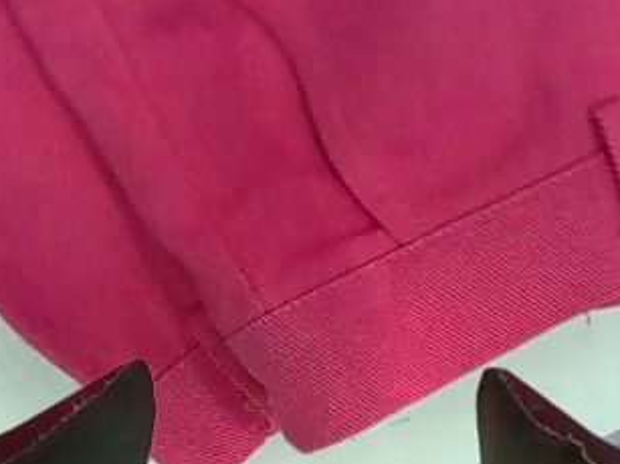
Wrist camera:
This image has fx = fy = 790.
Query: Determine whether the point at (x=477, y=249) is located at a distance greater than 30 cm from the camera. Answer yes or no.
Result: No
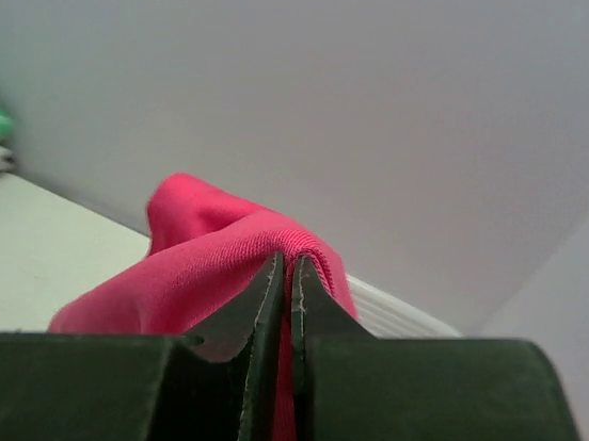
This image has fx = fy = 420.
Query: Determine whether the point at (x=20, y=300) is located at a distance greater than 25 cm from the camera. Answer yes or no.
Result: Yes
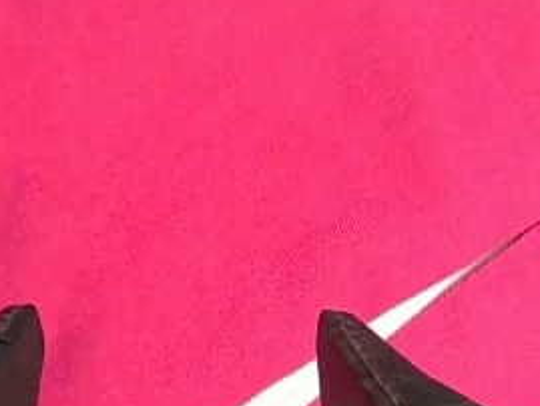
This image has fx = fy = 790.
Query: Determine whether the point at (x=278, y=300) is located at a distance greater than 20 cm from the camera. Answer yes or no.
Result: Yes
